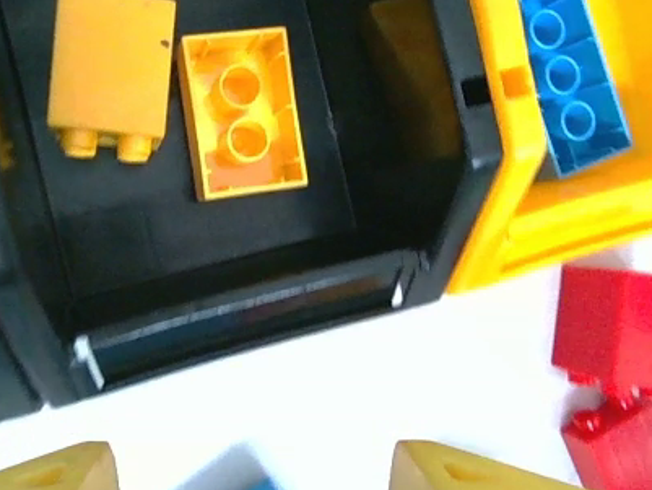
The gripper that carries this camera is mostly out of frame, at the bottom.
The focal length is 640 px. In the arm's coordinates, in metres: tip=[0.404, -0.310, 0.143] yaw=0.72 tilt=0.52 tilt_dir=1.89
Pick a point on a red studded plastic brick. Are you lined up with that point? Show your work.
Red studded plastic brick: at (626, 326)
Where the gripper would land: (184, 370)
Gap right in the picture ≈ 0.146 m
Gap up in the picture ≈ 0.006 m
Picture right, in the arm's axes = (cos(yaw), sin(yaw)) = (cos(0.72), sin(0.72)) = (0.752, 0.659)
Picture up, in the arm's axes = (-sin(yaw), cos(yaw)) = (-0.659, 0.752)
Move = gap right × picture right + gap up × picture up = 0.146 × (0.752, 0.659) + 0.006 × (-0.659, 0.752) = (0.106, 0.101) m
Target = tip + move = (0.404, -0.310) + (0.106, 0.101) = (0.510, -0.209) m
Distance to move = √(0.106² + 0.101²) = 0.146 m
Lined up (within 0.02 m)? 0.146 ≥ 0.02, so no
